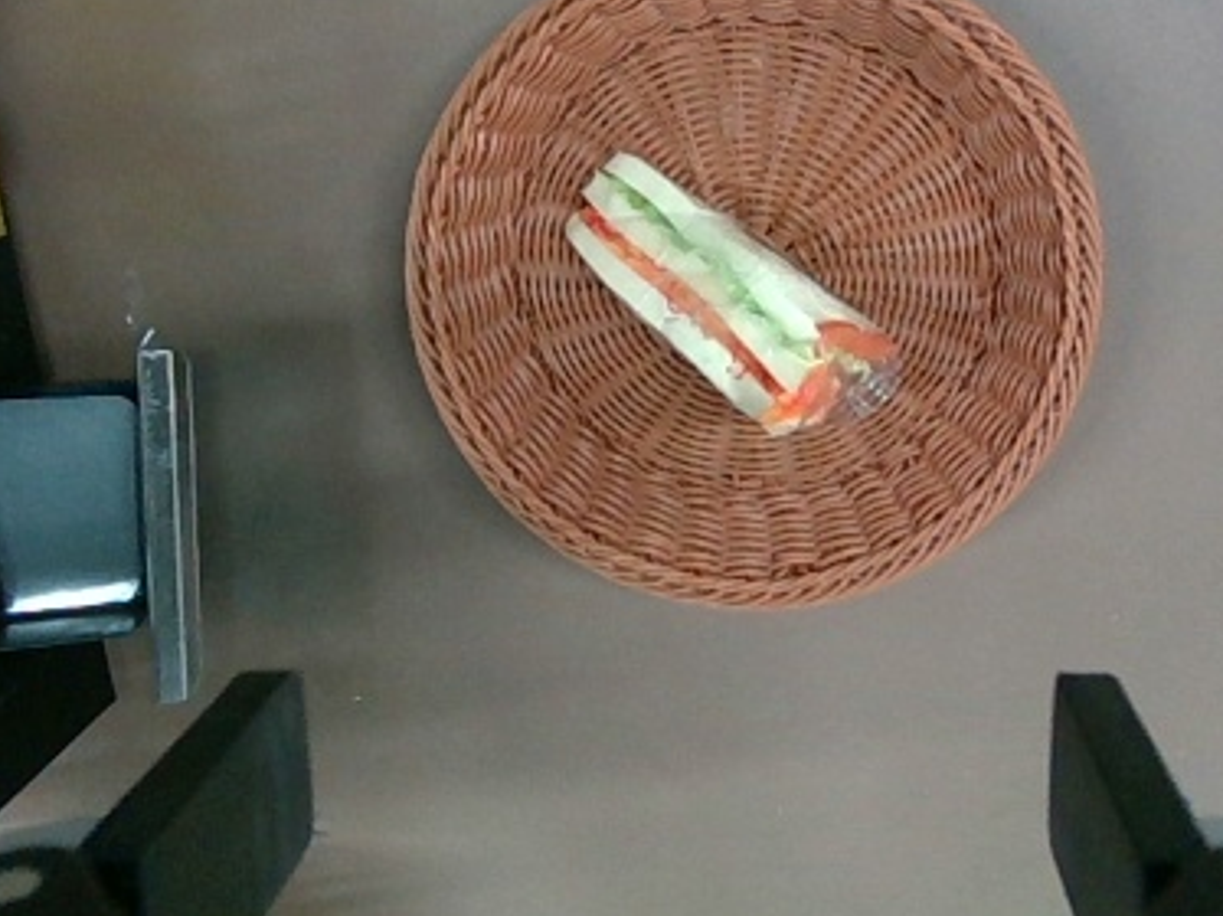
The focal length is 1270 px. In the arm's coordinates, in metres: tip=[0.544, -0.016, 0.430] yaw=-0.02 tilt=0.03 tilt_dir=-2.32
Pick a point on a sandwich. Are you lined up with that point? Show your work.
Sandwich: at (727, 292)
Spot straight below the gripper: (762, 263)
Gap right in the image ≈ -0.014 m
Gap up in the image ≈ -0.009 m
Image right, in the arm's axes = (cos(yaw), sin(yaw)) = (cos(-0.02), sin(-0.02)) = (1.000, -0.020)
Image up, in the arm's axes = (-sin(yaw), cos(yaw)) = (0.020, 1.000)
Move = gap right · image right + gap up · image up = -0.014 · (1.000, -0.020) + (-0.009) · (0.020, 1.000) = (-0.014, -0.009) m
Goal = tip + move = (0.544, -0.016) + (-0.014, -0.009) = (0.530, -0.025) m
Length of the move = √((-0.014)² + (-0.009)²) = 0.017 m
Lined up (within 0.02 m)? 0.017 < 0.02, so yes
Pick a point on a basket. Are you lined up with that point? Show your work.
Basket: at (972, 106)
Spot straight below the gripper: (762, 263)
Gap right in the image ≈ 0.088 m
Gap up in the image ≈ 0.058 m
Image right, in the arm's axes = (cos(yaw), sin(yaw)) = (cos(-0.02), sin(-0.02)) = (1.000, -0.020)
Image up, in the arm's axes = (-sin(yaw), cos(yaw)) = (0.020, 1.000)
Move = gap right · image right + gap up · image up = 0.088 · (1.000, -0.020) + 0.058 · (0.020, 1.000) = (0.089, 0.056) m
Goal = tip + move = (0.544, -0.016) + (0.089, 0.056) = (0.633, 0.040) m
Length of the move = √(0.089² + 0.056²) = 0.105 m
Lined up (within 0.02 m)? 0.105 ≥ 0.02, so no
